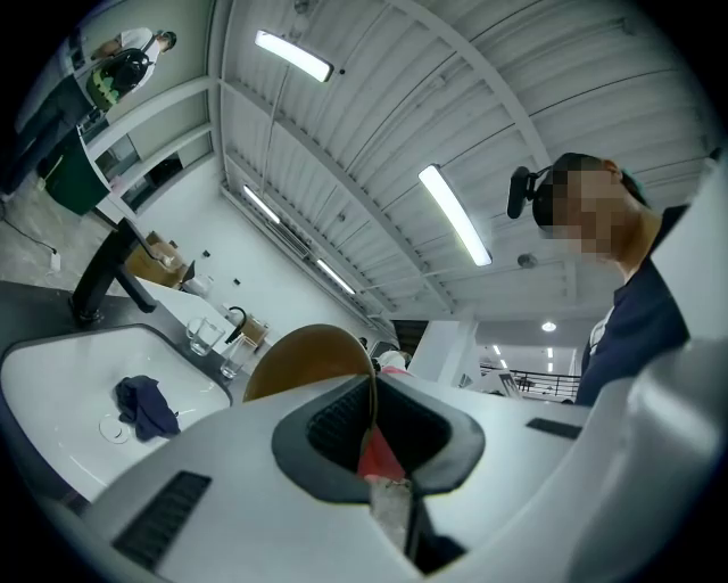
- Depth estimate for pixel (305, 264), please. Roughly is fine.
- approximately 4.6 meters
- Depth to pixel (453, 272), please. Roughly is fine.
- approximately 2.5 meters
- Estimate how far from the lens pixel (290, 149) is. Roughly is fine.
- approximately 2.1 meters
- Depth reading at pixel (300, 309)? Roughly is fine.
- approximately 4.5 meters
